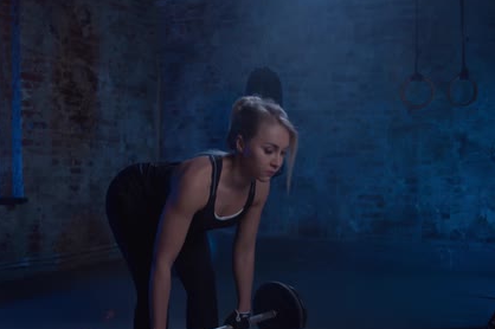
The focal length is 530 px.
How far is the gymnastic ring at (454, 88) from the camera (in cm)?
518.4
